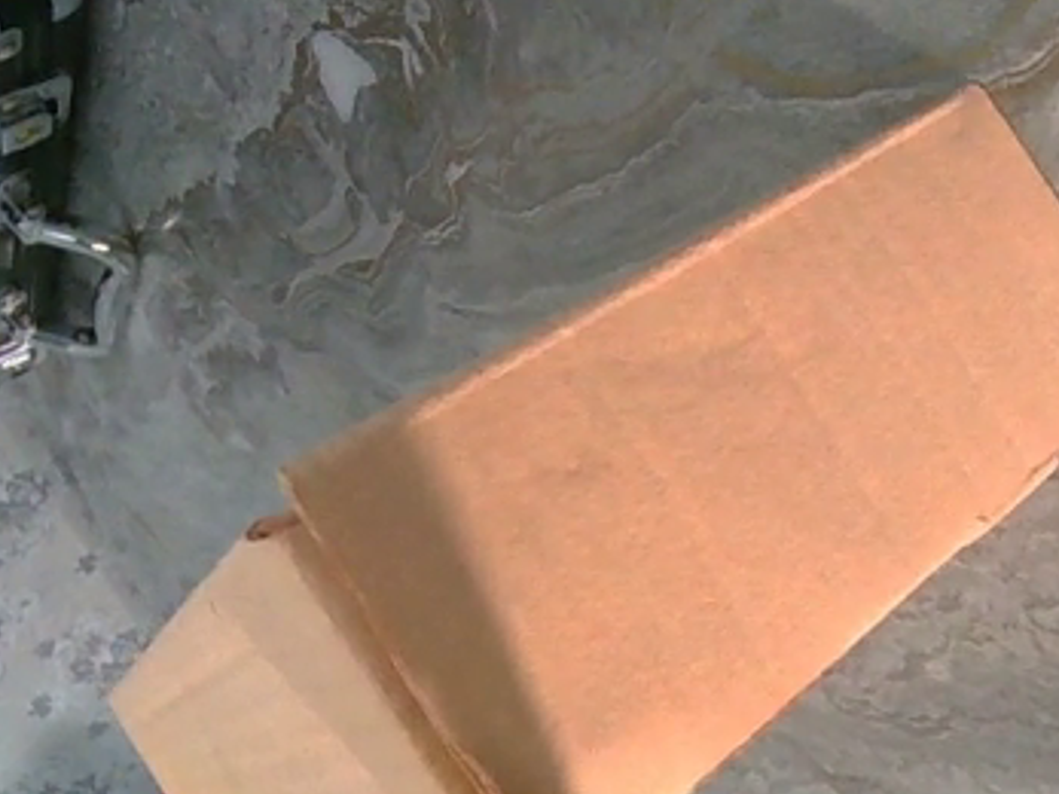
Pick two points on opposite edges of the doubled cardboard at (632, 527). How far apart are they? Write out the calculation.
True size: about 3.9 cm
Edge pixels: (530, 342), (748, 738)
Size in pixels = sqrt((748 - 530)^2 + (738 - 342)^2) = 452 px
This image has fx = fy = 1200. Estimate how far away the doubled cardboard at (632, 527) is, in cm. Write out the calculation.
Distance from the camera = focal length * true size / size in pixels = 1200 * 3.9 / 452 = 10.4 cm
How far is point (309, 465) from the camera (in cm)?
9.4
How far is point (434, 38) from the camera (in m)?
0.219
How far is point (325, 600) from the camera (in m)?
0.094
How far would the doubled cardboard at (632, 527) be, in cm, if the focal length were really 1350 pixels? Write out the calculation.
Distance from the camera = focal length * true size / size in pixels = 1350 * 3.9 / 452 = 11.6 cm
